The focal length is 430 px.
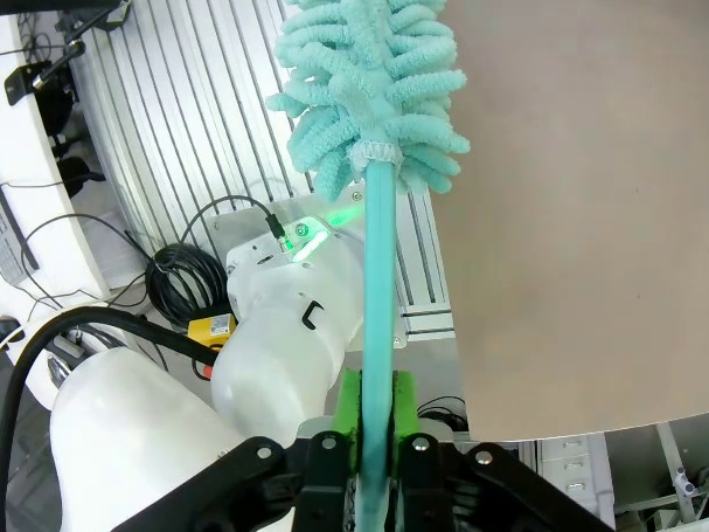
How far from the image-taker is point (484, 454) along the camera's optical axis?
0.345 ft

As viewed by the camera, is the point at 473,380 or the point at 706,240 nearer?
the point at 706,240

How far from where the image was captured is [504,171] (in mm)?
315

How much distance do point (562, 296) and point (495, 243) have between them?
3.11 inches

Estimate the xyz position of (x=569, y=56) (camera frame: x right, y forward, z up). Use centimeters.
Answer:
(15.6, 25.6, 15.1)

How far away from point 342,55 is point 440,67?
0.112 feet

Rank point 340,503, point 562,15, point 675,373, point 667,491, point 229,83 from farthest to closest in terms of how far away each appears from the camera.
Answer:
point 667,491 → point 229,83 → point 675,373 → point 562,15 → point 340,503

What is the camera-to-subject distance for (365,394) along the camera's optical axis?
5.17 inches

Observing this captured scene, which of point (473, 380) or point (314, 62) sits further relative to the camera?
point (473, 380)

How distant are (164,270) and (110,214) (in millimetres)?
124

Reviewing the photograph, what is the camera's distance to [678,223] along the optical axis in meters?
0.279

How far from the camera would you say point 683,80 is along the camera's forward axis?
228 mm

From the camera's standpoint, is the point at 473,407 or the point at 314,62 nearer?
the point at 314,62

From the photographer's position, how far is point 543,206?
12.47 inches

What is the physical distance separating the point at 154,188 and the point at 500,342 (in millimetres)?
469

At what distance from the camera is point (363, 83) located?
130 mm

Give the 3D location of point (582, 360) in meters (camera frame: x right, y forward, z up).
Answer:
(0.222, 0.369, -0.091)

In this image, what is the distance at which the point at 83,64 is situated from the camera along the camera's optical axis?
45.6 cm

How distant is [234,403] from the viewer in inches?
11.57

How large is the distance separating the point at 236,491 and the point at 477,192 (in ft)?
0.959

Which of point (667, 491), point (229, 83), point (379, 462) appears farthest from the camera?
point (667, 491)

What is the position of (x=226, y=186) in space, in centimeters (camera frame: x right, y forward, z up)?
(-15.6, 50.0, 9.8)

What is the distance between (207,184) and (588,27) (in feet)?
1.462
